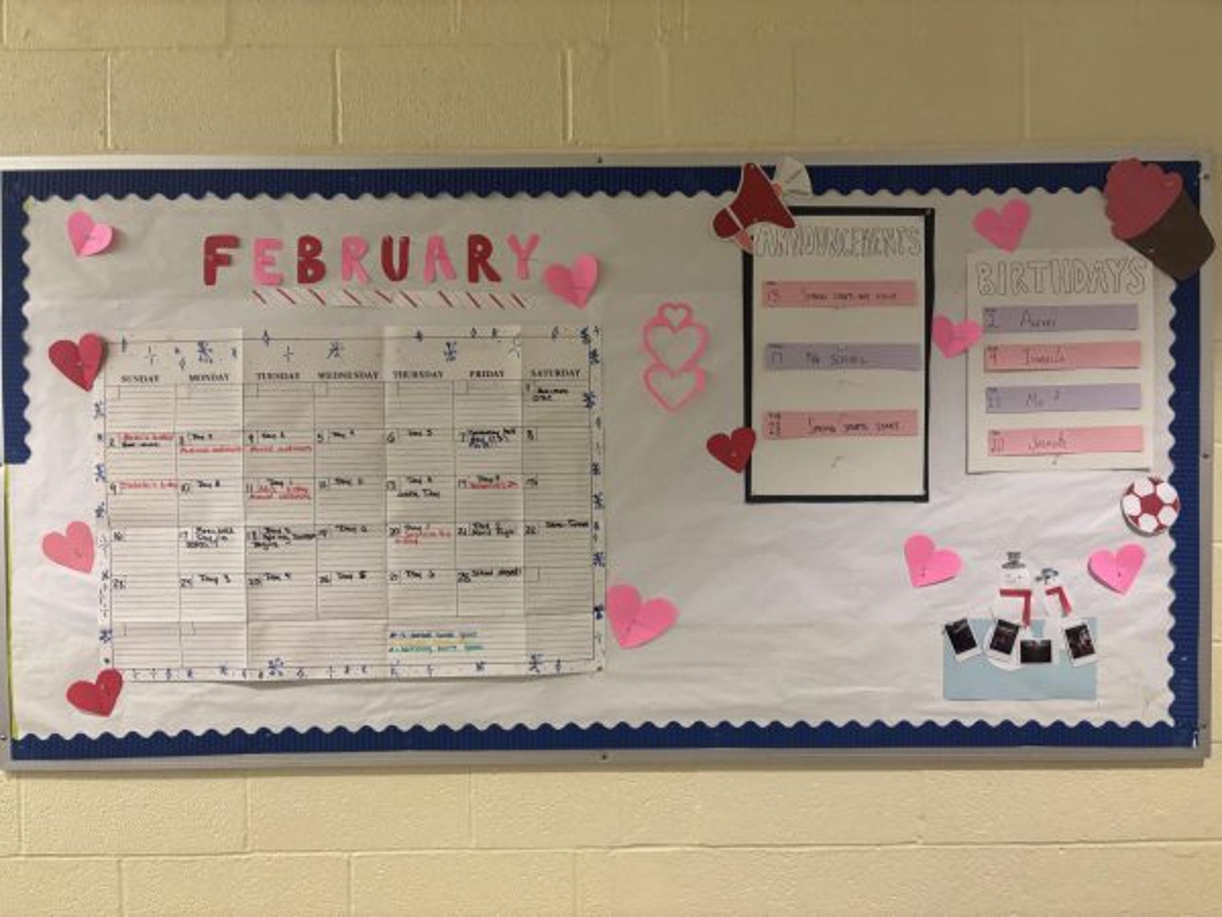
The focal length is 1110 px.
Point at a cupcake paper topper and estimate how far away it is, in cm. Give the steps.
Position in the image: (1157, 217)
Edges: (1115, 166), (1200, 267)
Size in pixels = sqrt((1200 - 1115)^2 + (267 - 166)^2) = 132 px
True size ≈ 25.6 cm
Depth = focal length * true size / size in pixels = 1110 * 25.6 / 132 = 215.3 cm
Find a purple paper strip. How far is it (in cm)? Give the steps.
Position in the image: (1062, 398)
Edges: (984, 400), (1139, 396)
Size in pixels = sqrt((1139 - 984)^2 + (400 - 396)^2) = 155 px
True size ≈ 29.8 cm
Depth = focal length * true size / size in pixels = 1110 * 29.8 / 155 = 213.4 cm
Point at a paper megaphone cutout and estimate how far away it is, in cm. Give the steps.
Position in the image: (752, 208)
Edges: (726, 237), (772, 184)
Size in pixels = sqrt((772 - 726)^2 + (237 - 184)^2) = 70 px
True size ≈ 13.5 cm
Depth = focal length * true size / size in pixels = 1110 * 13.5 / 70 = 214.1 cm
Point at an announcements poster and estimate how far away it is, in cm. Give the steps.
Position in the image: (840, 355)
Edges: (831, 500), (848, 208)
Size in pixels = sqrt((848 - 831)^2 + (500 - 208)^2) = 292 px
True size ≈ 56.0 cm
Depth = focal length * true size / size in pixels = 1110 * 56.0 / 292 = 212.9 cm
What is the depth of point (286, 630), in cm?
213.4
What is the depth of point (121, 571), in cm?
213.1
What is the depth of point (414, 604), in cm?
213.5
